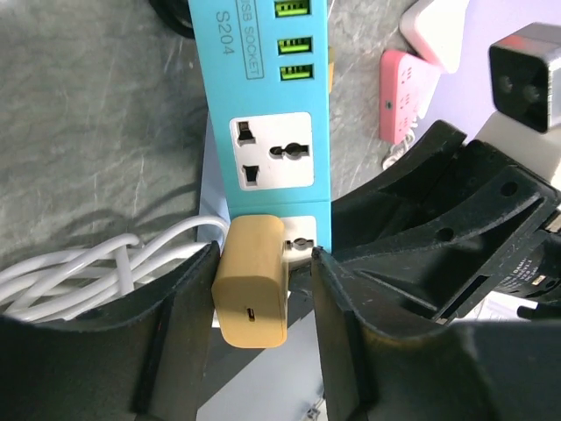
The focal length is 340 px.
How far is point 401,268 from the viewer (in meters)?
0.174

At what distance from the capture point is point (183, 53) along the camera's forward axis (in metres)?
0.232

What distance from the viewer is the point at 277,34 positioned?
0.122 meters

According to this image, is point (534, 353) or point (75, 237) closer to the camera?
point (534, 353)

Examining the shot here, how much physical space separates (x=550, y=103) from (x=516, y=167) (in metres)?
0.031

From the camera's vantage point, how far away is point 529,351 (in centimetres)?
3.2

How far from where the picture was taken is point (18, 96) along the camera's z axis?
0.552 feet

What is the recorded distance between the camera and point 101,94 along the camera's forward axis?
0.199 meters

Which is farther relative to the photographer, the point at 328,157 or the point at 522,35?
the point at 522,35

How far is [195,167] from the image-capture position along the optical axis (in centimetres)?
27.6

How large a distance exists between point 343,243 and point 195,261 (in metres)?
0.117

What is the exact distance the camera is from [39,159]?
0.608 feet

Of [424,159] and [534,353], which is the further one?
[424,159]

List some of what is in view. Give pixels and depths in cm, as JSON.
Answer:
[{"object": "tan plug", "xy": [252, 285], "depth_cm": 13.1}]

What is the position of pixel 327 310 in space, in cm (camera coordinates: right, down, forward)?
(1.4, 2.9, 10.3)

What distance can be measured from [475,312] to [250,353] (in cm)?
31.1

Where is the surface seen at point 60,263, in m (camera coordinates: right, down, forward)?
(-0.138, 0.032, 0.215)

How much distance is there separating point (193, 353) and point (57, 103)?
158 millimetres
